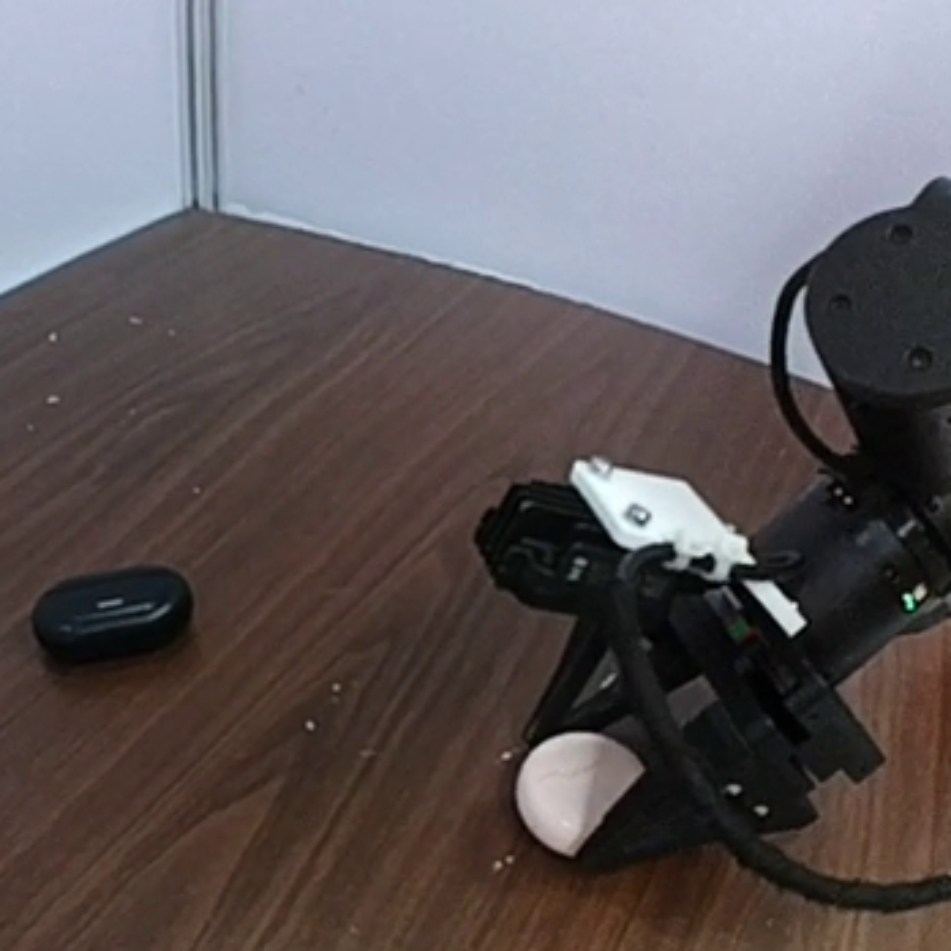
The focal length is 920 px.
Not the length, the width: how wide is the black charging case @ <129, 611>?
about 1.4 inches
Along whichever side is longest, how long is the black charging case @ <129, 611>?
about 2.6 inches
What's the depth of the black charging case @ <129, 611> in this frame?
about 14.2 inches
